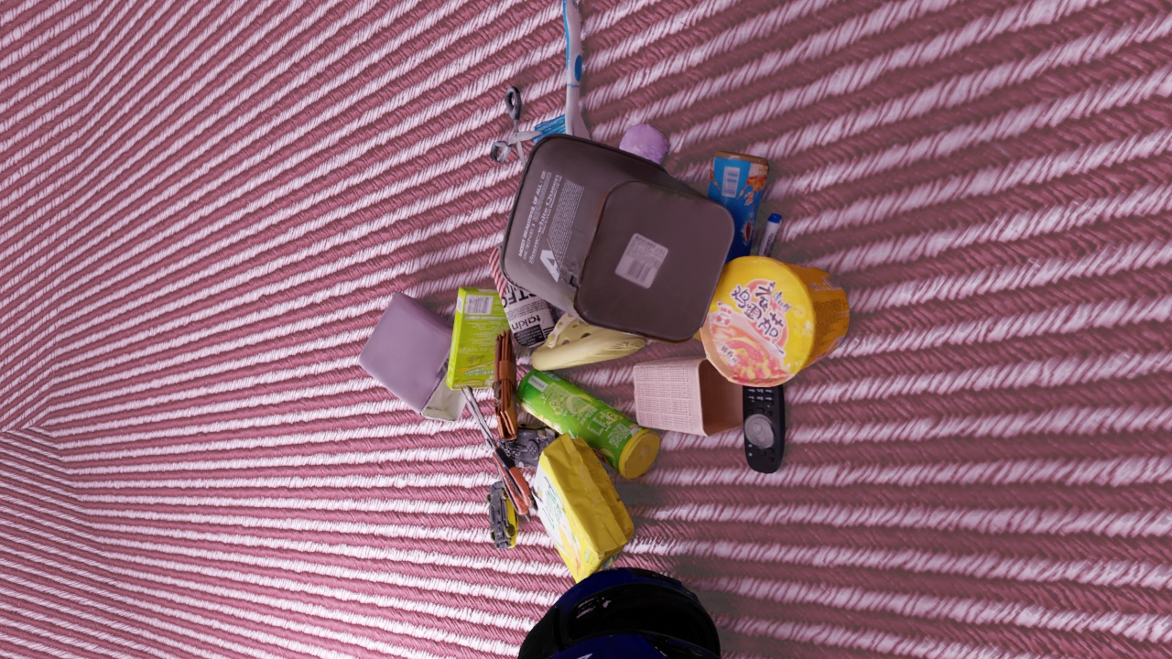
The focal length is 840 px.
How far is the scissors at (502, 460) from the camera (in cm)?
122.3
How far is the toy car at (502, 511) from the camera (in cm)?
131.2
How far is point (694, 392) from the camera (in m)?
0.966
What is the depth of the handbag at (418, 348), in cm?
135.8
